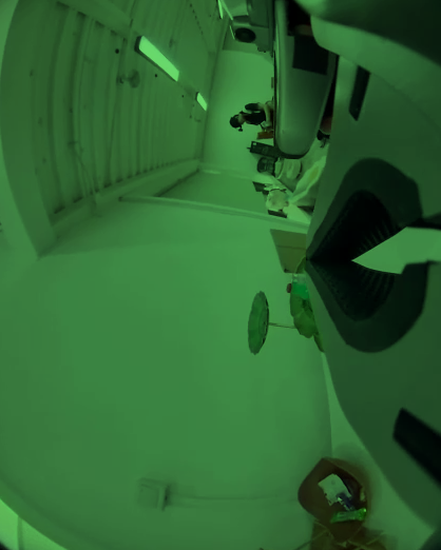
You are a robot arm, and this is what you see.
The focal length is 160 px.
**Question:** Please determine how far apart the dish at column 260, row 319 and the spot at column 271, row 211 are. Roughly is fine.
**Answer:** 2.73 metres

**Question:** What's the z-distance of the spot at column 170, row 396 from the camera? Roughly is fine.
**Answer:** 0.46 metres

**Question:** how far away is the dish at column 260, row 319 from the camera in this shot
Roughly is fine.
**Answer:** 0.46 metres

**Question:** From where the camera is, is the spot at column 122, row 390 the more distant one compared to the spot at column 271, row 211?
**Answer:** nope

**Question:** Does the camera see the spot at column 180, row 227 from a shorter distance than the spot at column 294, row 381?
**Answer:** nope

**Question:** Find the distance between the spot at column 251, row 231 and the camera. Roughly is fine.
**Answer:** 1.38 metres

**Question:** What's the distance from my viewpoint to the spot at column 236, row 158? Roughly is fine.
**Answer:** 4.52 metres

